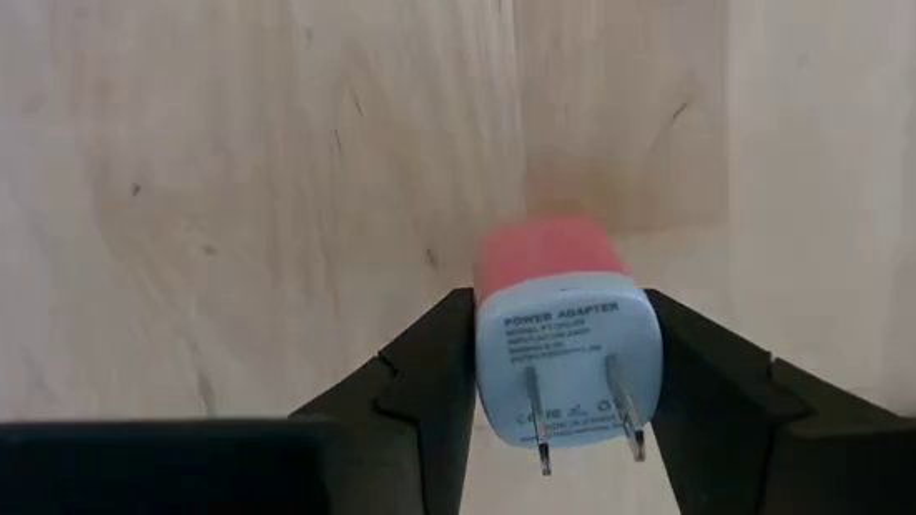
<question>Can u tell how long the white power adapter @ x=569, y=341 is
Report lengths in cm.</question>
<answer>4.4</answer>
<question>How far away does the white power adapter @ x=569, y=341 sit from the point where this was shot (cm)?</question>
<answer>8.5</answer>
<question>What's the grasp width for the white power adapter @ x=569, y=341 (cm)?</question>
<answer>3.0</answer>
